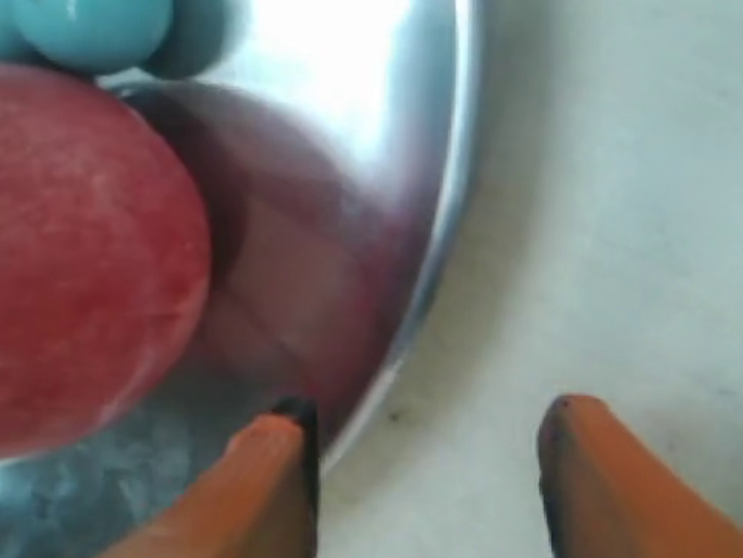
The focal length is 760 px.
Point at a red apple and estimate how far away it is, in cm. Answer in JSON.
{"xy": [81, 237], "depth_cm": 13.7}
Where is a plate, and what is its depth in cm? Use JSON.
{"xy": [311, 82], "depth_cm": 16.4}
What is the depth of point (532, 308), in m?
0.16
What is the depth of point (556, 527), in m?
0.11
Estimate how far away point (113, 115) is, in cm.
15.5
